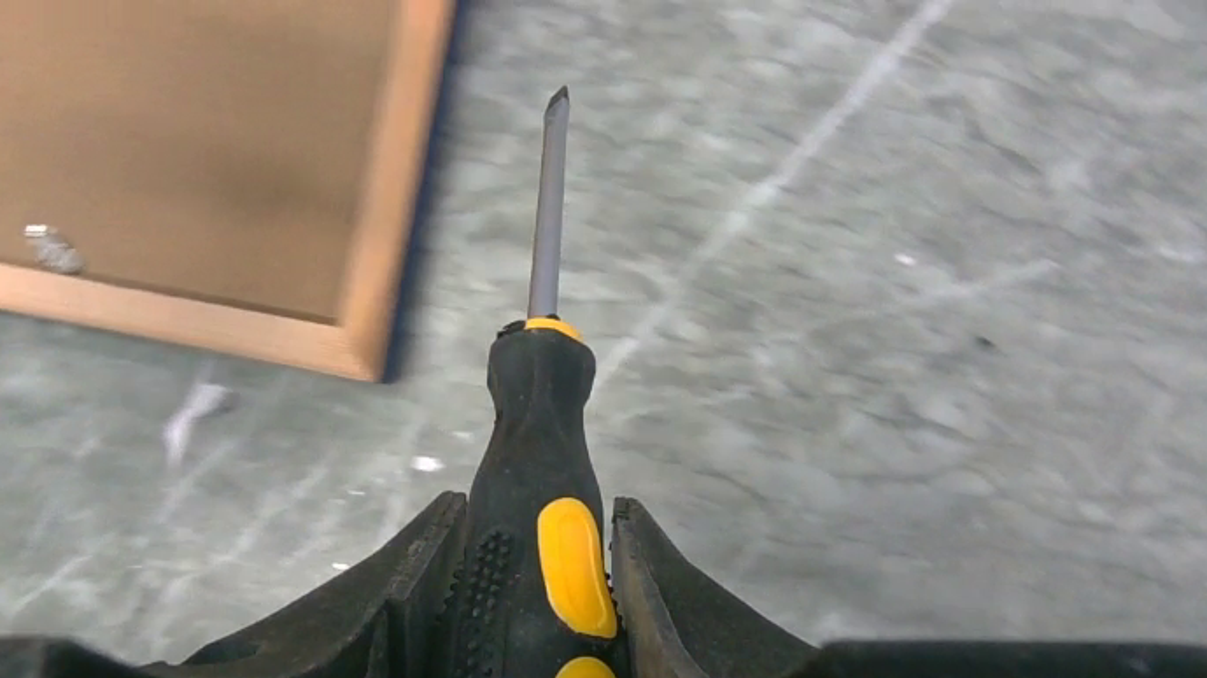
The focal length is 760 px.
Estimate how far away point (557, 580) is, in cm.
10.6
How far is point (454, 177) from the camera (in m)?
0.256
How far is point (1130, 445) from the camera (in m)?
0.243
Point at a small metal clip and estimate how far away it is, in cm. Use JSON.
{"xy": [56, 254], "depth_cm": 25.5}
